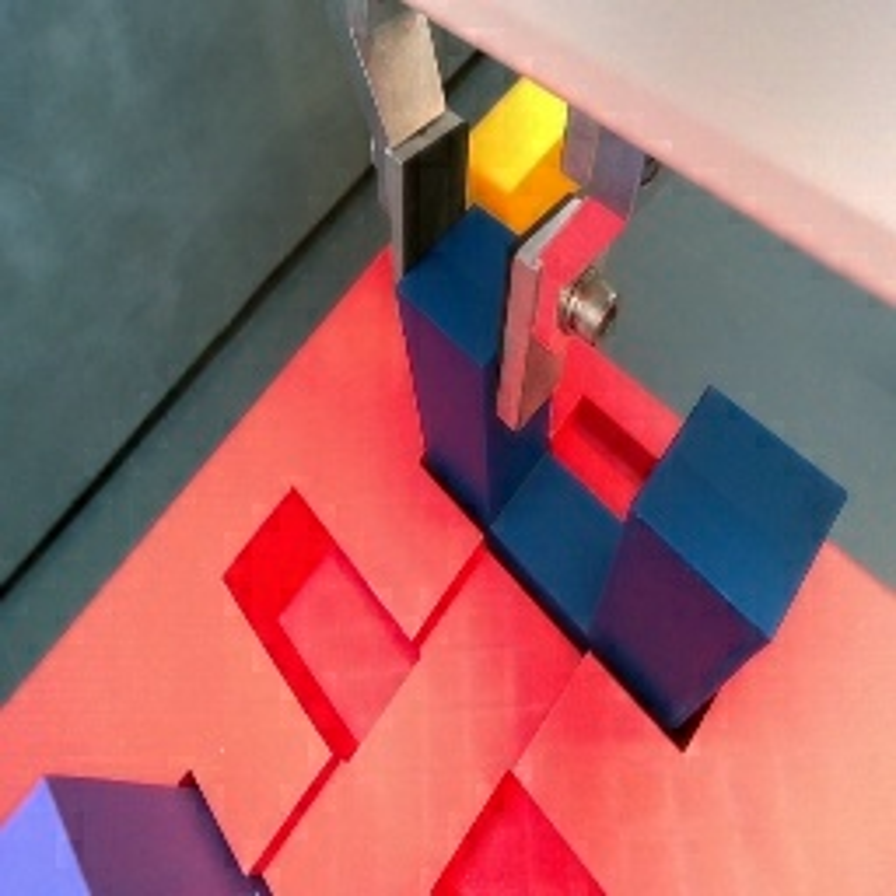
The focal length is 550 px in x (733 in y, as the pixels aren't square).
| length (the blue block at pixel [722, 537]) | 0.07 meters. |
